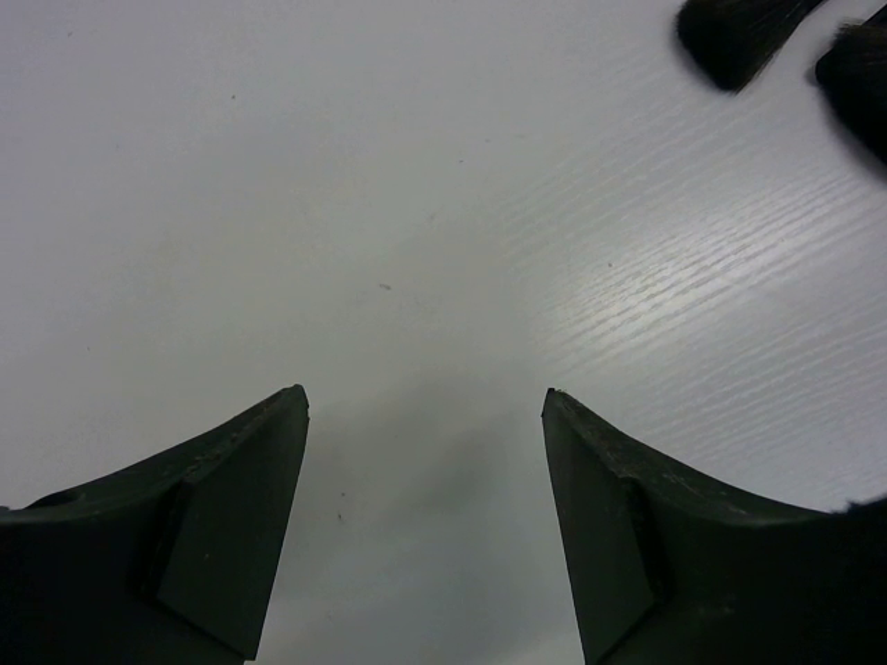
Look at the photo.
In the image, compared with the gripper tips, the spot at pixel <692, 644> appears lower.
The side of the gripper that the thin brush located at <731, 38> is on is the right.
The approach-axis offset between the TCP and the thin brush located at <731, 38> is 5.0 in.
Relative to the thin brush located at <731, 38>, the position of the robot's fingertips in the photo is lower.
